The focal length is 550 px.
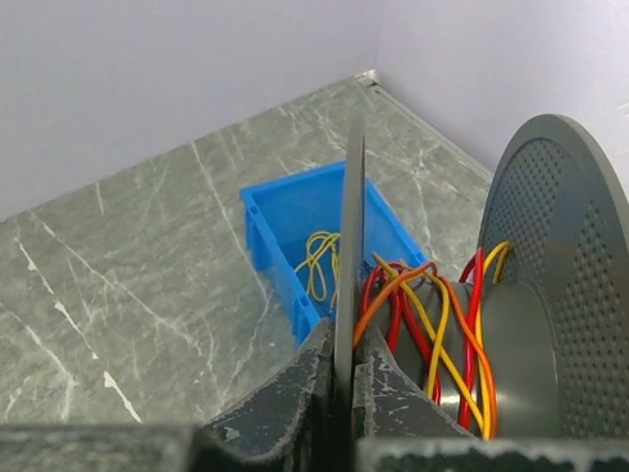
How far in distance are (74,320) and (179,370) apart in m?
0.141

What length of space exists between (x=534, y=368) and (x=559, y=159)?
0.064m

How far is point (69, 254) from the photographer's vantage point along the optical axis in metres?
0.728

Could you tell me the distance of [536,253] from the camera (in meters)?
0.178

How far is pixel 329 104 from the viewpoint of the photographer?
3.144 feet

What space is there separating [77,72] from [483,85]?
567mm

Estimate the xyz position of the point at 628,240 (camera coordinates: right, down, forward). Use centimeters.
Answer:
(7.6, 0.1, 12.6)

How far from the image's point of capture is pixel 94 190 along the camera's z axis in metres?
0.800

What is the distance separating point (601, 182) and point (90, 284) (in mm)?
662

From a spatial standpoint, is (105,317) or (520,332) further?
(105,317)

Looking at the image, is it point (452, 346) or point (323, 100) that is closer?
point (452, 346)

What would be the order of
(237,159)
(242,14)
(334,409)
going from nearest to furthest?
1. (334,409)
2. (242,14)
3. (237,159)

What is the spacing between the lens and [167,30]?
0.740 metres

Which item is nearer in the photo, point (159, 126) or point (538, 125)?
point (538, 125)

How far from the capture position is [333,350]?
0.118 metres

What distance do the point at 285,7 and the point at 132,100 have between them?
0.256 m

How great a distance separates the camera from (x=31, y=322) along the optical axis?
66.3 centimetres

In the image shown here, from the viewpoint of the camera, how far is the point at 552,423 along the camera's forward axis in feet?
0.487

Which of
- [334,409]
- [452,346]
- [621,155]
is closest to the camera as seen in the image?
[334,409]

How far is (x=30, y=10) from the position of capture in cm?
63.0

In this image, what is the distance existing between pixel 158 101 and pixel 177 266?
0.785 ft

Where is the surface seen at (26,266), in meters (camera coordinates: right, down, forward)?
(-0.349, 0.038, 0.713)

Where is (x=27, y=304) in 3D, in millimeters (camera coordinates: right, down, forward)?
(-332, 81, 678)
